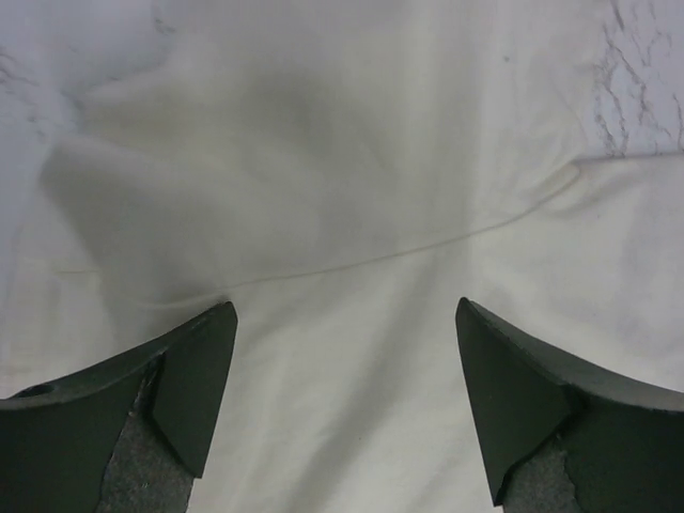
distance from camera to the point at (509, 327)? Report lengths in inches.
Approximately 4.5 inches
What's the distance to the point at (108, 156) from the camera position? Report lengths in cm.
Approximately 13.3 centimeters
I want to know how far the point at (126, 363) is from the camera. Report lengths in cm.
Approximately 9.0 centimeters
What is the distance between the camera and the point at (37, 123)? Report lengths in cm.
Approximately 12.4 centimeters
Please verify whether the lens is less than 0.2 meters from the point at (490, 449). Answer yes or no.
Yes
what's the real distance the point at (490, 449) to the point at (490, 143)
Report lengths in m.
Approximately 0.122 meters
